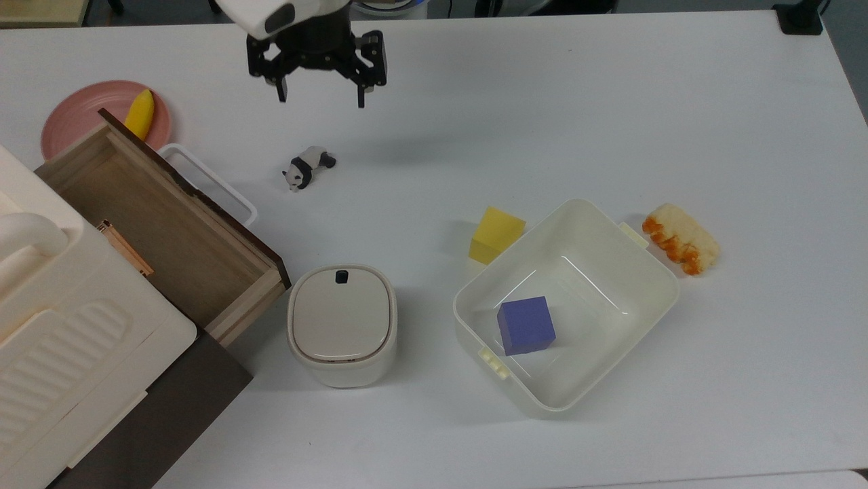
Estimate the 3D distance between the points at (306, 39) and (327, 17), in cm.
3.2
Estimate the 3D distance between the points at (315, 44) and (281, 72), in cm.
8.2
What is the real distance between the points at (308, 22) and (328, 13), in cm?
2.1
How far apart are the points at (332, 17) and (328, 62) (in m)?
0.073
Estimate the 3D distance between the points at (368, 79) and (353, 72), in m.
0.023
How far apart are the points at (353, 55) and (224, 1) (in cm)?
17.8
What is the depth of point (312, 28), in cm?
57.9
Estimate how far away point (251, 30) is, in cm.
52.3
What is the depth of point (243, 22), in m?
0.522
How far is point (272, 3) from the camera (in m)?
0.519
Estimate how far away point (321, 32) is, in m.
0.585
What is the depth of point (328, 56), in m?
0.638
